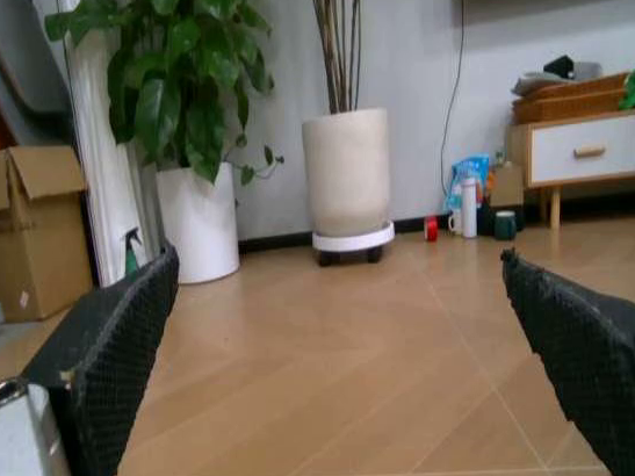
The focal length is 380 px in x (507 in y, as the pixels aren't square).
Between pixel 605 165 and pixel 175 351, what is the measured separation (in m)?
1.853

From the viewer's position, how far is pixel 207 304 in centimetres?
146.7

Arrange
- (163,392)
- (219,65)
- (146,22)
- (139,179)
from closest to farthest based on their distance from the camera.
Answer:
1. (163,392)
2. (219,65)
3. (146,22)
4. (139,179)

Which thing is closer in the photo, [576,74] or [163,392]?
[163,392]

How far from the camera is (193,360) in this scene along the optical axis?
3.418 ft

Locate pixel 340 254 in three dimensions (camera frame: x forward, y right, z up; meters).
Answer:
(1.891, 0.113, -0.064)

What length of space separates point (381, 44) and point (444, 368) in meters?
1.535

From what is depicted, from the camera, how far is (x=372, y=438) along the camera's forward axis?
0.684 metres

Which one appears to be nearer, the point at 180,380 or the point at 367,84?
the point at 180,380

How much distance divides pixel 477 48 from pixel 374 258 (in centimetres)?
102.5

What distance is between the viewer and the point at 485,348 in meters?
0.916

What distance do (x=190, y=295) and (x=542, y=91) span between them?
1.690m

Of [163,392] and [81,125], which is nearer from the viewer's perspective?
[163,392]

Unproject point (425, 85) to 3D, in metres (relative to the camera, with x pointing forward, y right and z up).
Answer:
(2.046, 0.569, 0.604)

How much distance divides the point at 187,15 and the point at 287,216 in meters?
0.947

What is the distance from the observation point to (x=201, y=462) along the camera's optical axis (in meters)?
0.670

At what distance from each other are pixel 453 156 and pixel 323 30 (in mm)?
872

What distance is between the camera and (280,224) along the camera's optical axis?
222.4cm

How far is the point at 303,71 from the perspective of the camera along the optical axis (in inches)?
82.49

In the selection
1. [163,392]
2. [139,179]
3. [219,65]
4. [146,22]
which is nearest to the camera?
[163,392]

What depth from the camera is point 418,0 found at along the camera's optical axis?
1.994m

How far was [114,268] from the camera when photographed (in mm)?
1763

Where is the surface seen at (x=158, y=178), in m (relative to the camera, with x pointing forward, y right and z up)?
(1.743, -0.748, 0.210)
